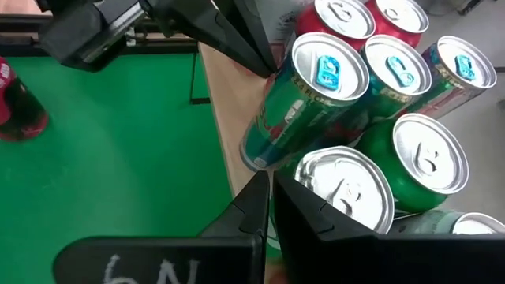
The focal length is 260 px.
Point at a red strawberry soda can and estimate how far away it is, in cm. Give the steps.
Location: (341, 18)
Endpoints: (302, 12), (374, 29)
Span in pixels = sqrt((374 - 302)**2 + (29 - 12)**2) = 74 px
True span ~ 5.9 cm
Distance from the camera = focal length * true span / span in pixels = 260 * 5.9 / 74 = 20.7 cm
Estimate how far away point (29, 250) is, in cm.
29.7
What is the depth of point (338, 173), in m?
0.131
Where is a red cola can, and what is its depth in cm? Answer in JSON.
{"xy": [24, 115], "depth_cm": 31.3}
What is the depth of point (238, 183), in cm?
24.6
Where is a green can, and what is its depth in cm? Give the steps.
Location: (411, 146)
Endpoints: (392, 119), (440, 202)
Span in pixels = sqrt((440 - 392)**2 + (202 - 119)**2) = 96 px
True span ~ 5.6 cm
Distance from the camera = focal length * true span / span in pixels = 260 * 5.6 / 96 = 15.2 cm
